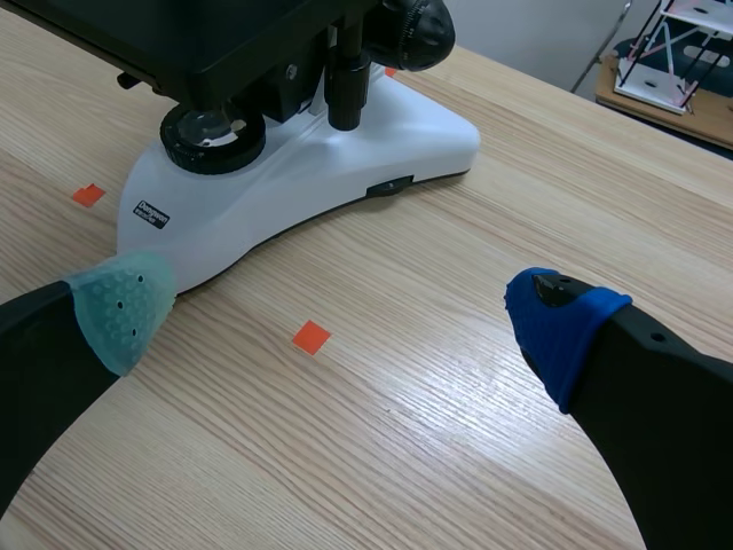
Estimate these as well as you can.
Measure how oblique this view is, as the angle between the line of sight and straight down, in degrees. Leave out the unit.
32
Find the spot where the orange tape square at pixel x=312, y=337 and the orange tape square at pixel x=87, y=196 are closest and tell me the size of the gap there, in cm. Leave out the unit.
20
